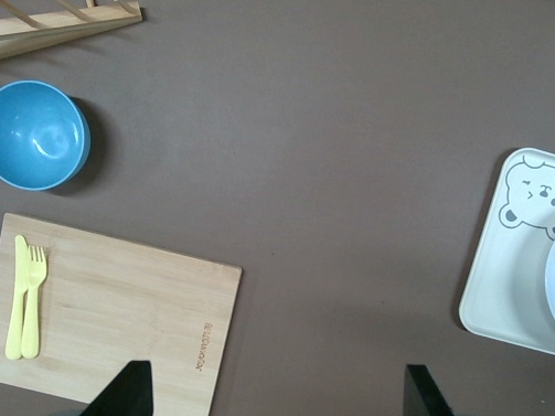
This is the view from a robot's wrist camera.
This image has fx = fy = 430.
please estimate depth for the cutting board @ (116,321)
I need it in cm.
roughly 59.8 centimeters
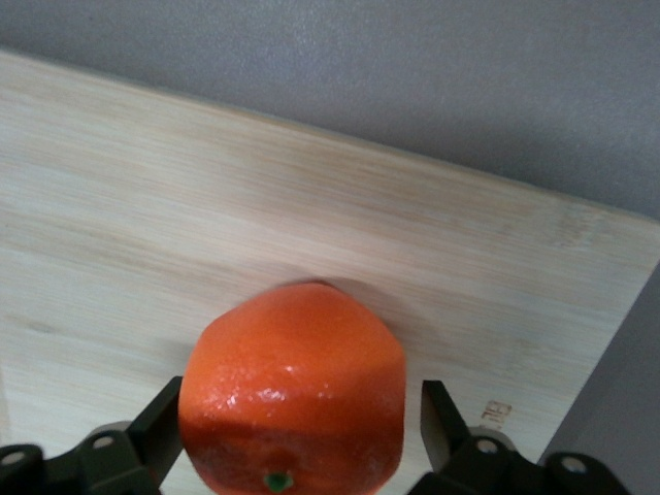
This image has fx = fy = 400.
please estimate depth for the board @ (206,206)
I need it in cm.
roughly 14.5 centimeters
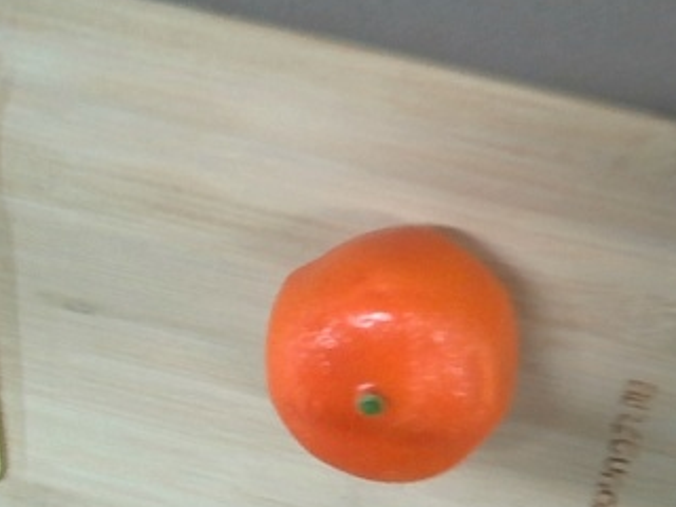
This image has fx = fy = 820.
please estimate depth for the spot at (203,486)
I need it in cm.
roughly 31.7 centimeters
